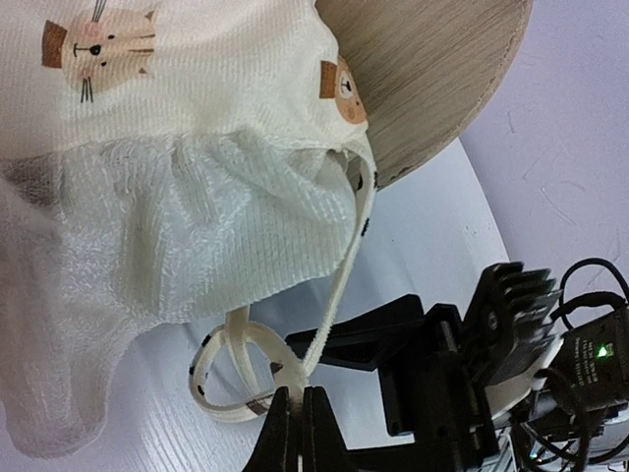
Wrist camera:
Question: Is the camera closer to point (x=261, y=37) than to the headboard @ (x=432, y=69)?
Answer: yes

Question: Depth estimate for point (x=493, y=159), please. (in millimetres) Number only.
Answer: 589

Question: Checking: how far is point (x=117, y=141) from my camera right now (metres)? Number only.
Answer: 0.065

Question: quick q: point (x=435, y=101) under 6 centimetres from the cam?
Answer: no

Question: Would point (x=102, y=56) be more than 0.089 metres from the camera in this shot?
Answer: no

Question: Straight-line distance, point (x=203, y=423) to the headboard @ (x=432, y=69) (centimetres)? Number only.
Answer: 21.2

